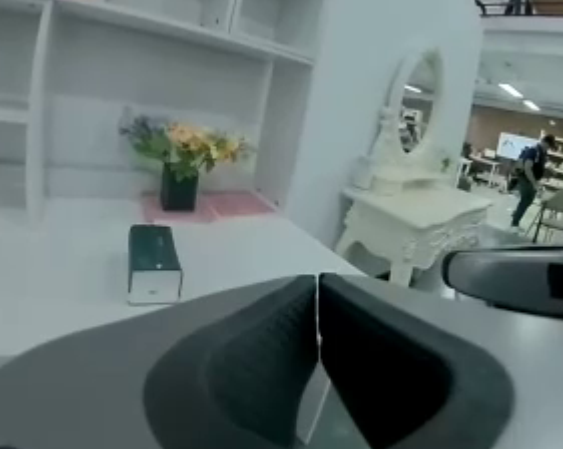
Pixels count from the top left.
Operator: the point at (553, 29) or the point at (223, 77) nearer to camera
Robot: point at (223, 77)
Operator: need distance the point at (251, 193) to the point at (43, 41)
Report lengths in inches.
Robot: 31.8
Operator: What distance separates the point at (43, 41) from the camera? Report lengths in inches.
Robot: 18.2
Operator: i need the depth for the point at (251, 193)
Report lengths in inches.
Robot: 44.6
Operator: Say the depth of the point at (517, 11). Report lengths in inches.
Robot: 110.1
Operator: How far into the scene is the point at (355, 129), counting from the camera? Report lengths in inches.
Robot: 53.6
Operator: What distance separates the point at (243, 23) from the camera? Report lengths in inches.
Robot: 33.9
Operator: Any idea how far the point at (355, 129) is from the point at (517, 11)? Report lengths in inches.
Robot: 163.3
